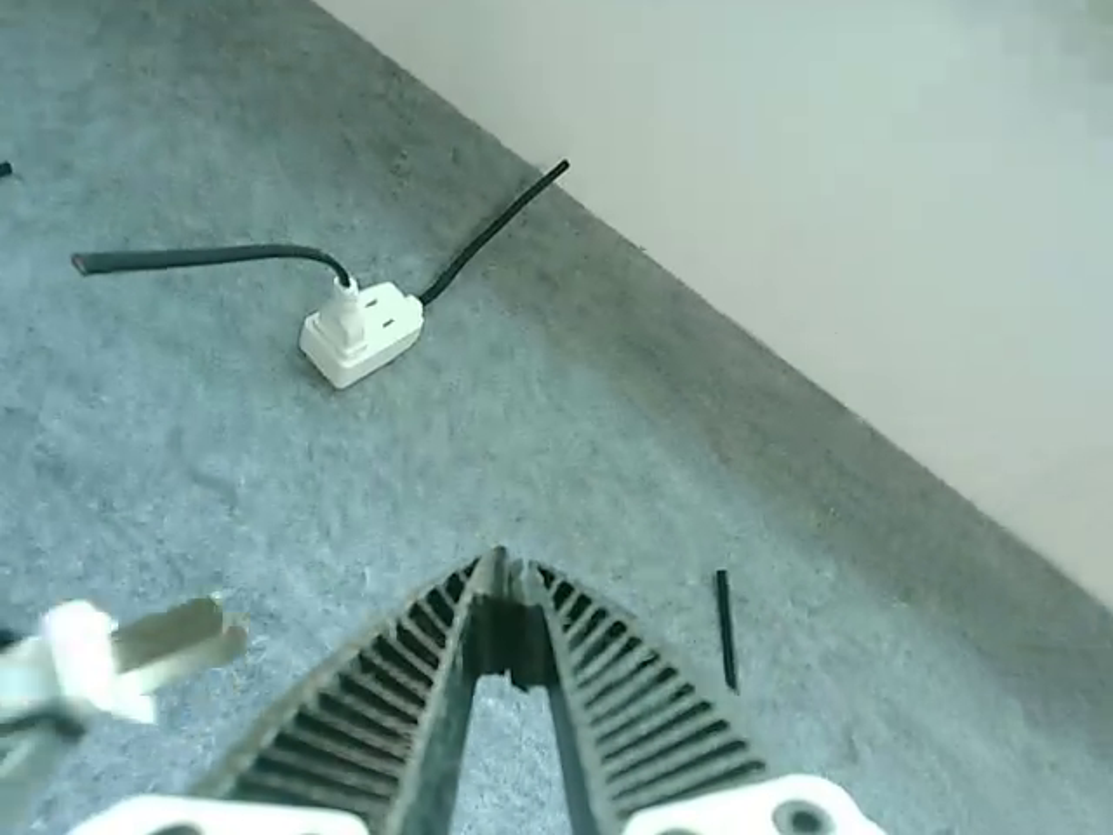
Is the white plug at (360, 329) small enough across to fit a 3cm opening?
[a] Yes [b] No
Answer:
b
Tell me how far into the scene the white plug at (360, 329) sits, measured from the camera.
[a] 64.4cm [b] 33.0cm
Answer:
b
